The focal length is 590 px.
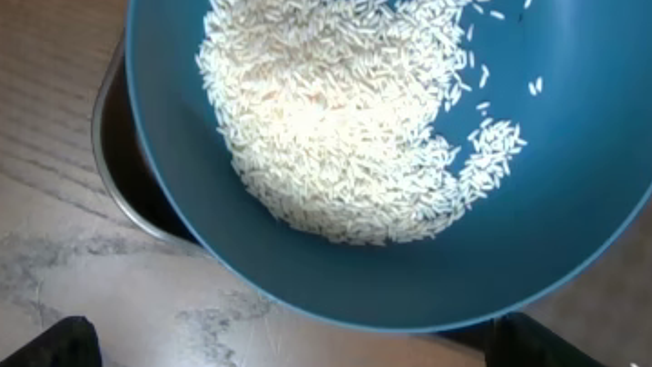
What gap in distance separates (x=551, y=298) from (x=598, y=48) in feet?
0.389

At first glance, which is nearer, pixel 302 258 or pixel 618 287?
pixel 302 258

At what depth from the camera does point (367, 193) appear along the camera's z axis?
0.819 ft

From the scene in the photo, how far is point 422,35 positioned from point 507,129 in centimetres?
5.6

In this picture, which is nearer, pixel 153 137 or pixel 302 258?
pixel 153 137

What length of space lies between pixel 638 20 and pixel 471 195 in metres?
0.094

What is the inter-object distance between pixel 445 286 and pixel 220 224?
0.302 ft

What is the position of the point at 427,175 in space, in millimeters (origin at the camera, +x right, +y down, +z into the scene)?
(43, -4, 254)

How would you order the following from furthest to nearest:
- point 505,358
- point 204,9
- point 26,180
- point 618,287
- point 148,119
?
point 618,287 > point 26,180 > point 204,9 > point 148,119 > point 505,358

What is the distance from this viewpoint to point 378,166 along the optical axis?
0.813 feet

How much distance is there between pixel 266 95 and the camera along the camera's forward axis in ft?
0.756

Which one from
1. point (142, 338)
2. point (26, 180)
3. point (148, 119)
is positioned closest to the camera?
point (148, 119)

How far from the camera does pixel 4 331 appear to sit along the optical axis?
0.826 ft

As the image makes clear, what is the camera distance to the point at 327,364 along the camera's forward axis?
0.280 m

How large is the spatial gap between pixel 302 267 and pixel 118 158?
8.7 centimetres

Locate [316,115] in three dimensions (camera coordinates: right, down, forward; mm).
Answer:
(-4, -28, 236)

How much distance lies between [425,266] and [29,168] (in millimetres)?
167

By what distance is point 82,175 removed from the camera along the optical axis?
240mm

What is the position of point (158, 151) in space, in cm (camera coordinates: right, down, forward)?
(-5.6, -1.1, 19.4)

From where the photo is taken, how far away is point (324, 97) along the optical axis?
235 mm

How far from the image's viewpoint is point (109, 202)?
24.5 cm

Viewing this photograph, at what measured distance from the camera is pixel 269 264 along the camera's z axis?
0.717 ft

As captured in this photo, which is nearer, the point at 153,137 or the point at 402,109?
the point at 153,137
